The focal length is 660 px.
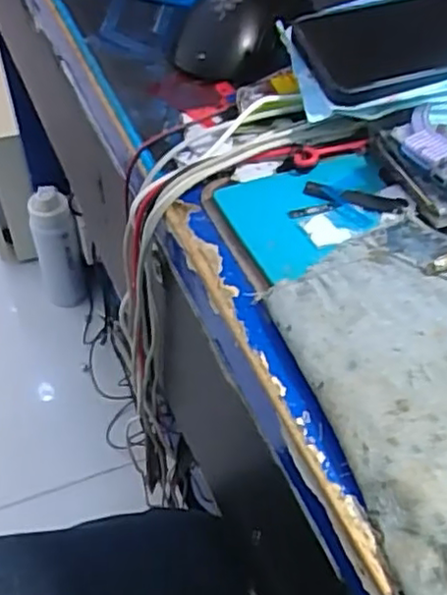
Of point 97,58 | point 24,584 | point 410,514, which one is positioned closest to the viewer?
point 410,514

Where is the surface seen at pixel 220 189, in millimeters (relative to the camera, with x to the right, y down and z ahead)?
(-2, -63, 404)

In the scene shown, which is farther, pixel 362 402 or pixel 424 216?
pixel 424 216

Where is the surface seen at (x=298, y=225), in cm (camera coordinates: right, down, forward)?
(4.3, -4.0, 37.9)

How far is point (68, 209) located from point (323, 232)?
915mm

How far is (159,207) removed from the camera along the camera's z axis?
1.322 feet

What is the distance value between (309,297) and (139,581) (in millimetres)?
292

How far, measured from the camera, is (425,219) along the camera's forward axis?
38.2 cm

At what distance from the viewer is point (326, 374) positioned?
0.31 meters

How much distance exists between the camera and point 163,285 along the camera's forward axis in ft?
1.48

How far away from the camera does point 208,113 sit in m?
0.46

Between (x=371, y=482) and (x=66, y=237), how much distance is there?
106.9 centimetres

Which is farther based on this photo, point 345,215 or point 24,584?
point 24,584

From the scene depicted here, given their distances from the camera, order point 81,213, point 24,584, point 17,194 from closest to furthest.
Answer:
point 24,584 → point 81,213 → point 17,194

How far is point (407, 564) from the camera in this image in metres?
0.25

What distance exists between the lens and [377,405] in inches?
11.78

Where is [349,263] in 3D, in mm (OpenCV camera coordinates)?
(68, -18, 361)

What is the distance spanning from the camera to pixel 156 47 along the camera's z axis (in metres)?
0.51

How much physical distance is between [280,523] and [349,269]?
0.27 metres

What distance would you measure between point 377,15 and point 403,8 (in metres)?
0.02

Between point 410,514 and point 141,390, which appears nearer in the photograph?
point 410,514

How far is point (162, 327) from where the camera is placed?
48.7cm

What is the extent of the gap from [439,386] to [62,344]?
118.2 centimetres
